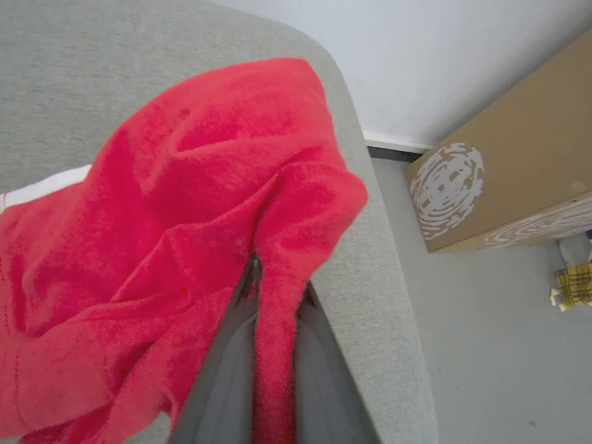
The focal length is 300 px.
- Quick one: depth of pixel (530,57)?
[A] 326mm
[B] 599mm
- B
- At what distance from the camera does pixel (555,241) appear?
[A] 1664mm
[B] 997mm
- B
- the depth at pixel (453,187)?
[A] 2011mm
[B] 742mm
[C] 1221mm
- B
